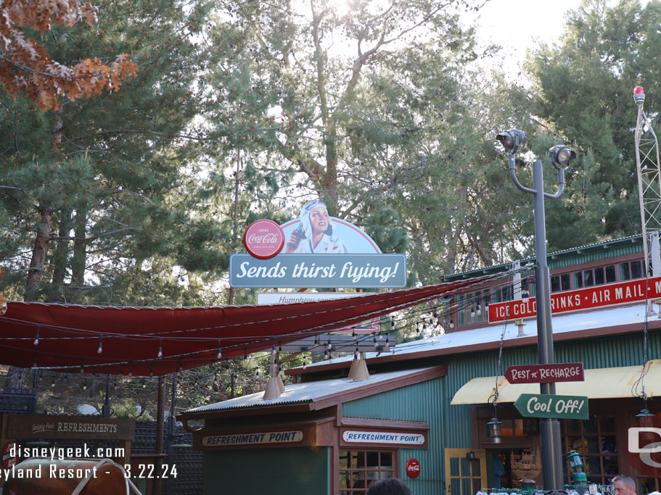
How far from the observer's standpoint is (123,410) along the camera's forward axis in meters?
25.1

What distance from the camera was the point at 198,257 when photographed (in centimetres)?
1660

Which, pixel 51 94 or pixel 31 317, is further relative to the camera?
pixel 31 317

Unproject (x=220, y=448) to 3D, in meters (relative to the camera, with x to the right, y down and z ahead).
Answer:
(-2.27, 4.16, 15.35)

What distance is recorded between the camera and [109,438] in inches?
568

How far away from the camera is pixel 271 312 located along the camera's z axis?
9.48 m

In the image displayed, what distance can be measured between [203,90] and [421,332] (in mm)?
11757

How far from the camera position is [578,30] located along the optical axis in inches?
1189

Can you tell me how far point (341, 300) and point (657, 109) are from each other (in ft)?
75.1

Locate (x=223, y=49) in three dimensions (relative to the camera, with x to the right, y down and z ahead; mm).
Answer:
(-2513, -4635, 17368)

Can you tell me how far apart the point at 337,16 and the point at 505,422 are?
63.8 ft

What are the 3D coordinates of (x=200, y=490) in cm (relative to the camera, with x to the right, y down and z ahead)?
(-332, 620, 1894)

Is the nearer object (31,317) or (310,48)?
(31,317)

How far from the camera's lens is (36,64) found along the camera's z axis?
22.9 ft

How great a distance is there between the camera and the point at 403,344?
1688cm

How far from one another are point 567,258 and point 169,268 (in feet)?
36.5

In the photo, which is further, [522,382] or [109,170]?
[109,170]

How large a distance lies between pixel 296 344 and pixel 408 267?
603 inches

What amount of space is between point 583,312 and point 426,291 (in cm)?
757

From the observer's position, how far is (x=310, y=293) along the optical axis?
544 inches

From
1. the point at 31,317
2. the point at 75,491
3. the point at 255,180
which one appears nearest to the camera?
the point at 75,491

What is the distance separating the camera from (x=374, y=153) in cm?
2655

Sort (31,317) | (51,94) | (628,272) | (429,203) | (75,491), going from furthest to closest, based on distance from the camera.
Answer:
(429,203), (628,272), (31,317), (51,94), (75,491)
